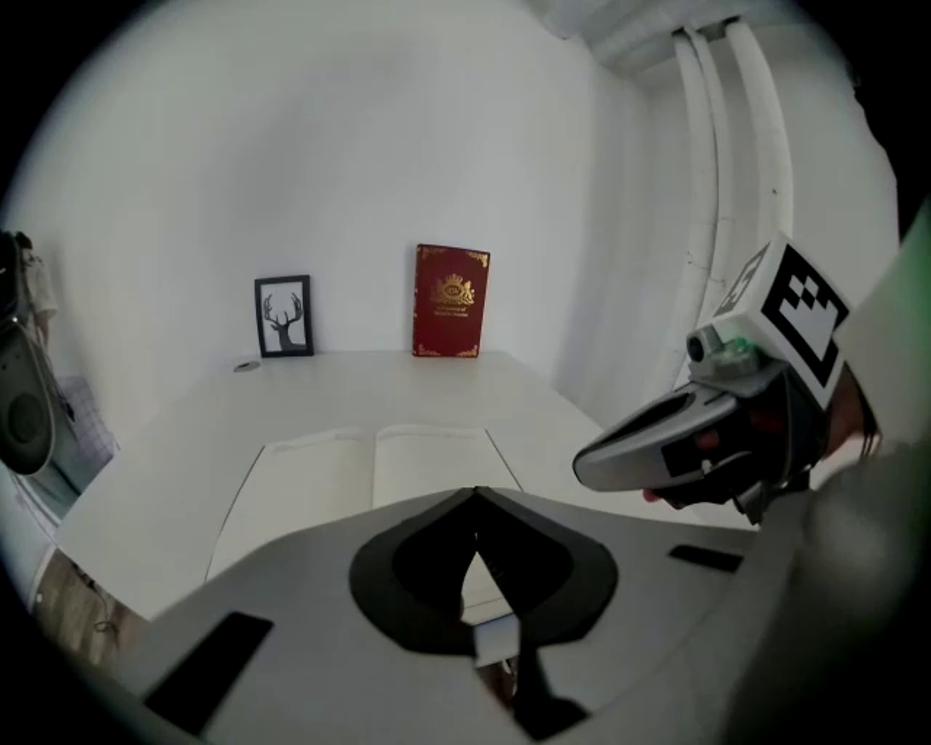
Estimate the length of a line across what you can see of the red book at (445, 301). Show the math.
Actual span ≈ 16.9 cm
Edge pixels: (415, 299), (483, 304)
Apparent span = √((483 - 415)² + (304 - 299)²) = 68 px
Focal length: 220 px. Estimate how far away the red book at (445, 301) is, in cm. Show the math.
Depth = focal length × actual span / apparent span = 220 × 16.9 / 68 = 54.7 cm
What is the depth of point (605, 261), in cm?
62.3
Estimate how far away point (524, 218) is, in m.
0.517
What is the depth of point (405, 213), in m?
0.446
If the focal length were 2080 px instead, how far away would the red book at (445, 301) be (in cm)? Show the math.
Depth = focal length × actual span / apparent span = 2080 × 16.9 / 68 = 516.9 cm
